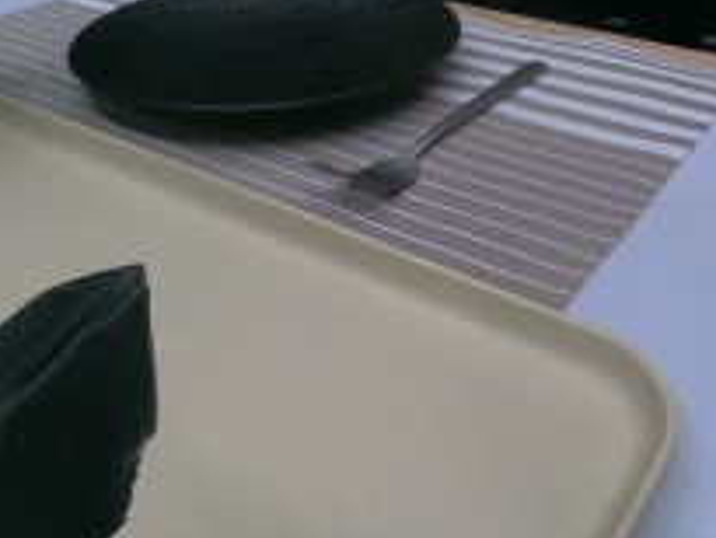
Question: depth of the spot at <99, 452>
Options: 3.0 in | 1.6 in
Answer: 3.0 in

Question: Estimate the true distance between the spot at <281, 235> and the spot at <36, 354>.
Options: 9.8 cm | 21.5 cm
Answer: 21.5 cm

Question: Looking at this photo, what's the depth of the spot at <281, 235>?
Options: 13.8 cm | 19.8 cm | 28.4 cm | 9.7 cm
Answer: 28.4 cm

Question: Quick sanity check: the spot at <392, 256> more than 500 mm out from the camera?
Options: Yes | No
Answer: No

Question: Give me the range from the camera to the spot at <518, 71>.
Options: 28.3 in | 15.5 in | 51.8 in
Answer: 15.5 in

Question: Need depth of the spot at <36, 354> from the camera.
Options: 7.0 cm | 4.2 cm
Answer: 7.0 cm

